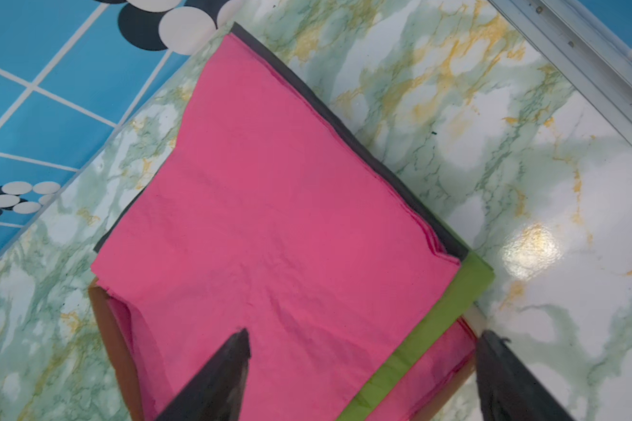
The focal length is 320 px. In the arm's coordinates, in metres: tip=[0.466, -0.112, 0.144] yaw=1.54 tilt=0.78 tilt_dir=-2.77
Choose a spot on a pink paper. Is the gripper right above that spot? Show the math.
Pink paper: pixel (269, 238)
Spot straight below the gripper: (407, 307)
Error right in the picture ~ -0.090 m
Error up in the picture ~ 0.032 m
Picture right, in the arm's axes = (cos(yaw), sin(yaw)) = (cos(1.54), sin(1.54)) = (0.031, 1.000)
Picture up, in the arm's axes = (-sin(yaw), cos(yaw)) = (-1.000, 0.031)
Move = error right * picture right + error up * picture up = -0.090 * (0.031, 1.000) + 0.032 * (-1.000, 0.031) = (-0.035, -0.089) m
Goal = tip + move = (0.466, -0.112) + (-0.035, -0.089) = (0.431, -0.201) m
Distance to move = sqrt((-0.035)**2 + (-0.089)**2) = 0.096 m
Lined up (within 0.02 m)? 0.096 >= 0.02, so no
